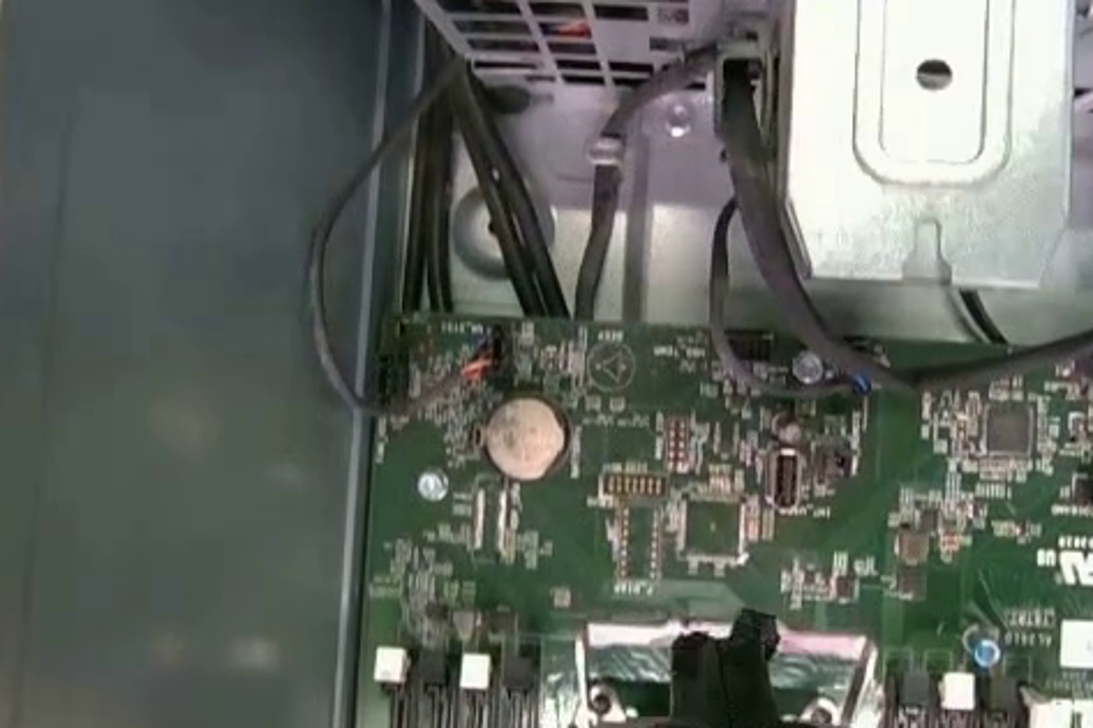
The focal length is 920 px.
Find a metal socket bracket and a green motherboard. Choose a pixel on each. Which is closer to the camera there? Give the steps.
Metal socket bracket: at (927, 119), depth ≈ 15.7 cm
Green motherboard: at (1034, 578), depth ≈ 23.4 cm
Depths: 15.7 < 23.4
Answer: metal socket bracket
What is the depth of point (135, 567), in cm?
13.9
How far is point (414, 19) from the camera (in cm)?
24.3
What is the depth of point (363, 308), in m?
0.232
